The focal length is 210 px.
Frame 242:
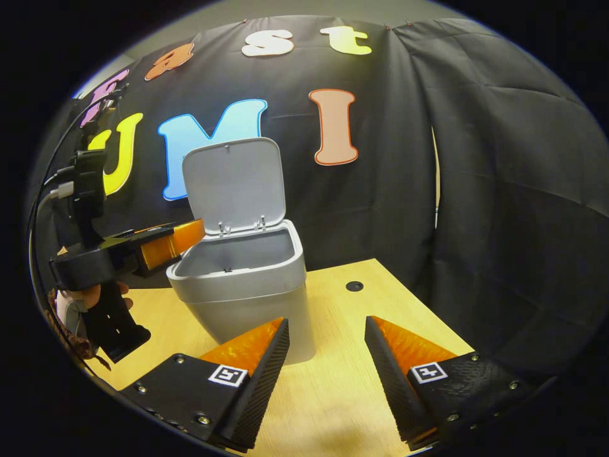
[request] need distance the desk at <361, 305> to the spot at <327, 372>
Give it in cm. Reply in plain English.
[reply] Roughly 23.9cm in a straight line.
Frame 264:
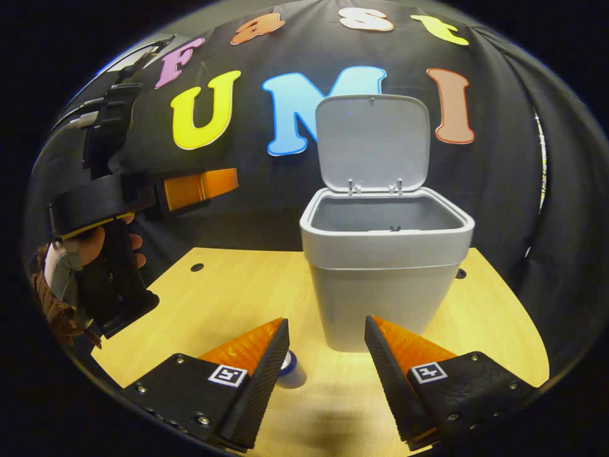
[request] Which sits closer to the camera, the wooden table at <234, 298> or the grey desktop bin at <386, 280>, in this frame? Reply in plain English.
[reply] That's the grey desktop bin.
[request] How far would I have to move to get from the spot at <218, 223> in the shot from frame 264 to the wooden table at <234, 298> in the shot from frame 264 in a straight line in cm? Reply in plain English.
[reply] Somewhere around 33.0cm.
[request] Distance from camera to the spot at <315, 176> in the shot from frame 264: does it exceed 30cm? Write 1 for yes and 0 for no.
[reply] 1
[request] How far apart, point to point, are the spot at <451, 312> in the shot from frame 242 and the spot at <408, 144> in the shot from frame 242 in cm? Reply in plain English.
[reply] ~75.5cm
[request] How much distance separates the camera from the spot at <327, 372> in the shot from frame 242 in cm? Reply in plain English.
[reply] Looks like 29.8cm.
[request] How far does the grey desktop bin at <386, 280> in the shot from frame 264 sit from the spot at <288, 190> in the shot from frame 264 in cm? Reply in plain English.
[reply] Roughly 44.7cm in a straight line.
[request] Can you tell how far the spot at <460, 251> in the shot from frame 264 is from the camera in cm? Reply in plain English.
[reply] Roughly 16.7cm from the viewpoint.
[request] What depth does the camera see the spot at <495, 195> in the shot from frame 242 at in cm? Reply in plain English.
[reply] I'd say 38.5cm.
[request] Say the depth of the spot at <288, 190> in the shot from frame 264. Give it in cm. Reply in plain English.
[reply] Maybe 58.3cm.
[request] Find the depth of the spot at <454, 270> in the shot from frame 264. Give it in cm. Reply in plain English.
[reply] About 18.2cm.
